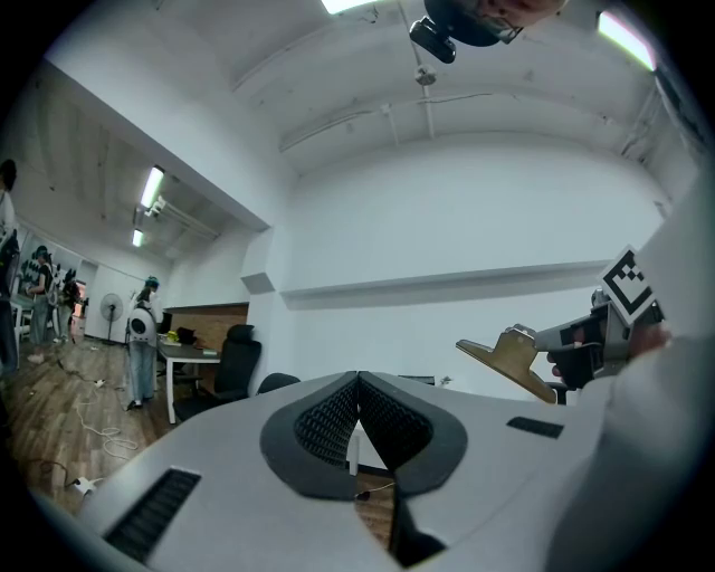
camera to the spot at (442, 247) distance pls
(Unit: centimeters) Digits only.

107.2

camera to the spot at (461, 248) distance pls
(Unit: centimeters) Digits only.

101.6

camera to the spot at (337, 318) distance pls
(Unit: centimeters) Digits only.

140.8

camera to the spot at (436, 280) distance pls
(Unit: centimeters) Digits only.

115.5

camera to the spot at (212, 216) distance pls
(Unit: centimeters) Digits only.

274.2

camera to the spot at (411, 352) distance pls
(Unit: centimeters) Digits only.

110.5

